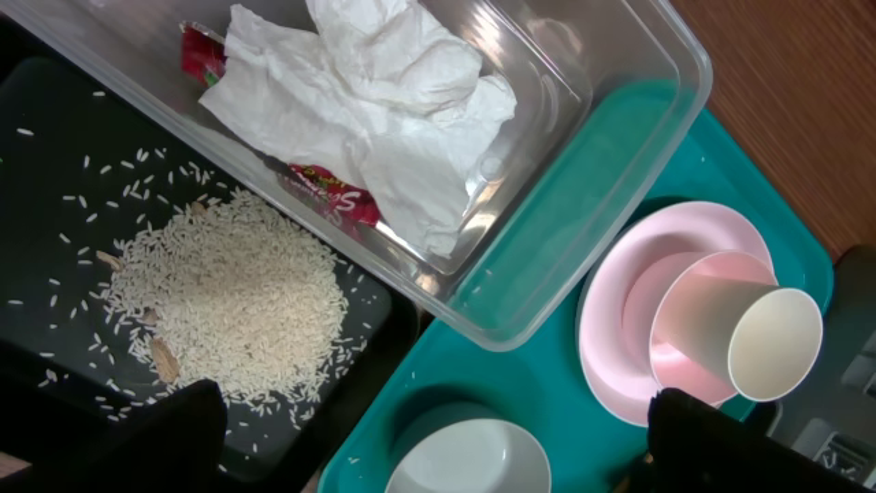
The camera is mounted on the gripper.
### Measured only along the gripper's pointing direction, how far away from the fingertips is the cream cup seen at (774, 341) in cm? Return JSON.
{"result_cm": 15.7}

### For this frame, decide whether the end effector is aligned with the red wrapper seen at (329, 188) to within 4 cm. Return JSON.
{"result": false}

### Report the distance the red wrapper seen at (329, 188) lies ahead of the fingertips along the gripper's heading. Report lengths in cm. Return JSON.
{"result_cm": 17.3}

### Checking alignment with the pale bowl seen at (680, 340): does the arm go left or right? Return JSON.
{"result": "right"}

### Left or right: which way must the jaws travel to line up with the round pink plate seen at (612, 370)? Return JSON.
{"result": "right"}

